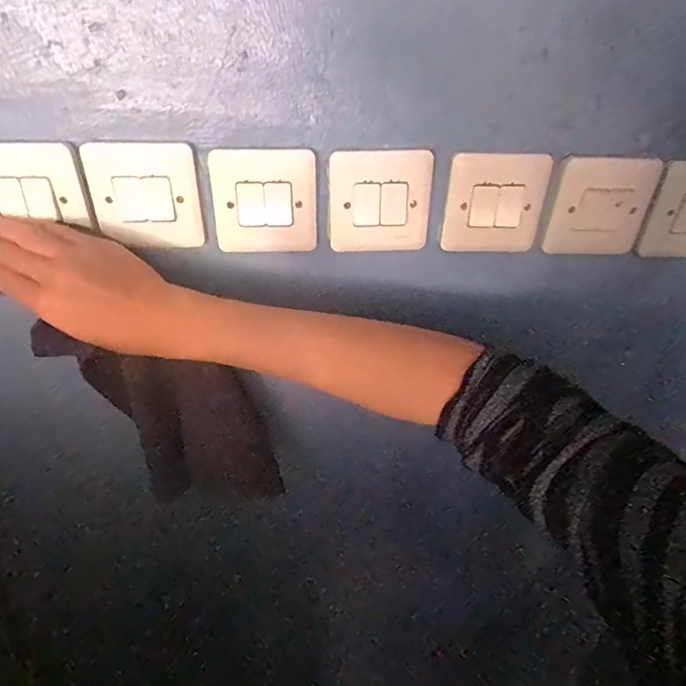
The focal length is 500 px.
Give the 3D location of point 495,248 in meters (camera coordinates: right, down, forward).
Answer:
(0.129, -0.080, 0.421)

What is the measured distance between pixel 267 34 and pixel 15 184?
0.213 metres

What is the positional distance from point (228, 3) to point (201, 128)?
81 millimetres

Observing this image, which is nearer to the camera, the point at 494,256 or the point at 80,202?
the point at 80,202

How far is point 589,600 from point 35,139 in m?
0.484

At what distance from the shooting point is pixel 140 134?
36.1cm

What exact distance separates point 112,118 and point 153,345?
165 millimetres

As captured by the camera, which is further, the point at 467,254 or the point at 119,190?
the point at 467,254

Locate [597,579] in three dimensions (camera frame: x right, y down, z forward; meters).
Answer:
(0.152, 0.142, 0.299)

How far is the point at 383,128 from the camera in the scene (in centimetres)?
37.4

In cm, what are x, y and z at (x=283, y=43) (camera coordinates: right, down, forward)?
(-4.1, -20.6, 34.2)

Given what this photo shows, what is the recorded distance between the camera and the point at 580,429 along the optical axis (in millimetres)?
308

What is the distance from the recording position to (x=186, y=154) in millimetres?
364

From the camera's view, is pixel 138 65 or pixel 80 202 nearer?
pixel 138 65

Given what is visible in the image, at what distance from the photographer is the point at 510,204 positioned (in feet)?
1.305

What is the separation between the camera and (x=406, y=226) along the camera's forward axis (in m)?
0.399

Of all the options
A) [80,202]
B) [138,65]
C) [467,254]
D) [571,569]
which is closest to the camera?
[571,569]

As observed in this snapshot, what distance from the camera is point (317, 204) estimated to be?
0.390 metres

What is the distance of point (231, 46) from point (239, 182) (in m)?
0.089

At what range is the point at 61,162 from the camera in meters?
0.362

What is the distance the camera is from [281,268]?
42.4 cm

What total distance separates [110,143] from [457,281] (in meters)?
0.296

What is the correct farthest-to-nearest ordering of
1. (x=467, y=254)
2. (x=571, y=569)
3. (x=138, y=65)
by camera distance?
(x=467, y=254) → (x=138, y=65) → (x=571, y=569)
